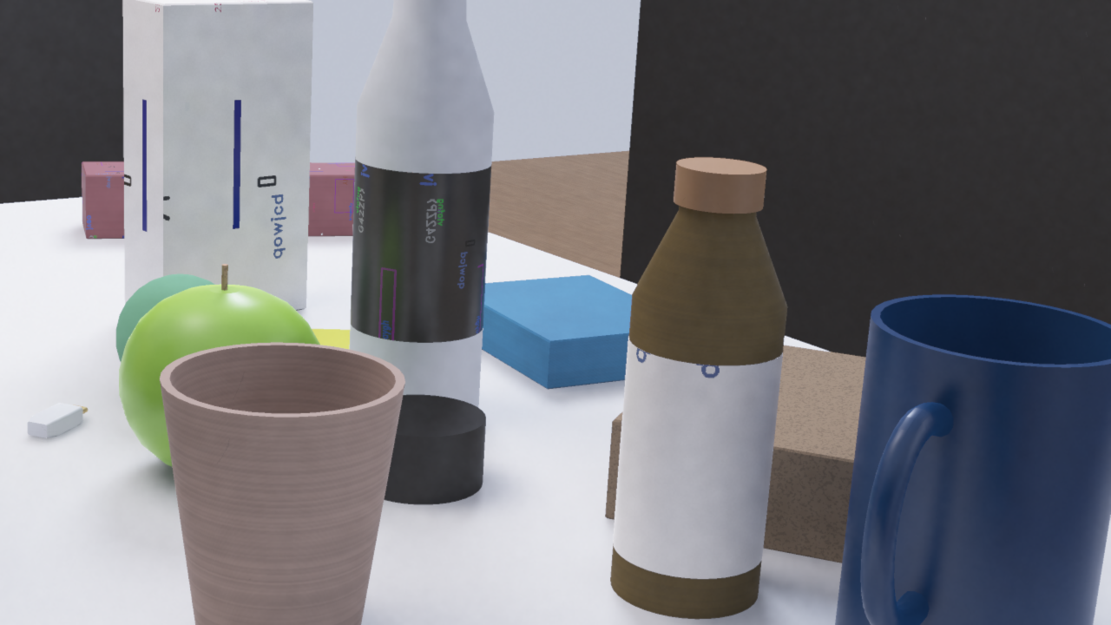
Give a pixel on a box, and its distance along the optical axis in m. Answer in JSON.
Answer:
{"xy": [559, 329], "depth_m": 0.821}

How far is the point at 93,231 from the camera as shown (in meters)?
1.042

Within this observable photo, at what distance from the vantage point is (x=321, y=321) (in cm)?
89.7

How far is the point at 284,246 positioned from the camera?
897 millimetres

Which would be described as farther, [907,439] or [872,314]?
[872,314]

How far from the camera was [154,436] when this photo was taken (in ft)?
2.108

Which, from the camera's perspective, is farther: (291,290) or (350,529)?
(291,290)

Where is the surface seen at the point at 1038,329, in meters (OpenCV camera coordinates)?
(0.165, 0.006, 0.572)

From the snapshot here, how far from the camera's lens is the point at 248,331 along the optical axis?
2.100 feet

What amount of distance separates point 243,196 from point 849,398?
351mm

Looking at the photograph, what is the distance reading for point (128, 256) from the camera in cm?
87.0

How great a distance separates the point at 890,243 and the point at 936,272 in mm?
47

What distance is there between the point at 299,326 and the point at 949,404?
26.9 cm

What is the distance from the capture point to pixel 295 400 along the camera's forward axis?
1.842 ft

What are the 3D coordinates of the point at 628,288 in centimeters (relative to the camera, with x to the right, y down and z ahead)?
(4.4, -1.4, 100.7)

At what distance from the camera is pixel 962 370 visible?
1.655 ft

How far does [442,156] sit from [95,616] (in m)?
0.254

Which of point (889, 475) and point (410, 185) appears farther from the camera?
point (410, 185)
